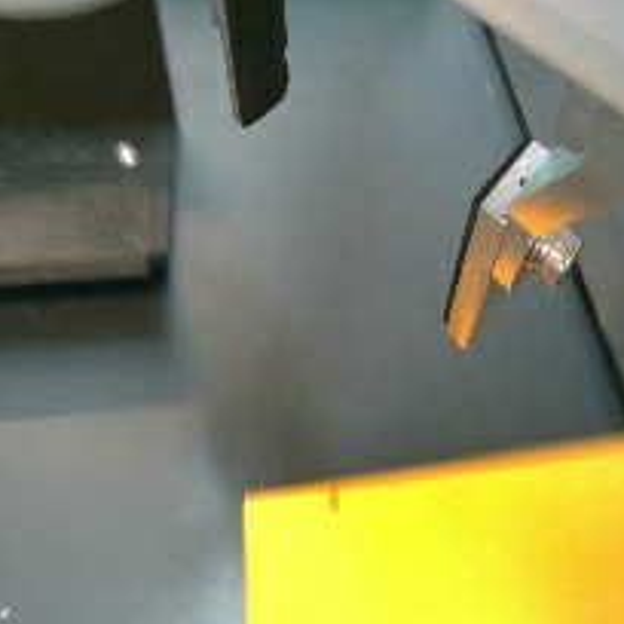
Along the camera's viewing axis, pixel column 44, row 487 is 7 in out.
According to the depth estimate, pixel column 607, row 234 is 9 in from the camera.
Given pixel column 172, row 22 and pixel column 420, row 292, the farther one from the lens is pixel column 172, row 22.
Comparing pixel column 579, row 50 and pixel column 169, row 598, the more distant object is pixel column 169, row 598.
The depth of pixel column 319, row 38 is 12 in.
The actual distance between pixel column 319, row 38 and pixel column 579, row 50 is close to 11 in.
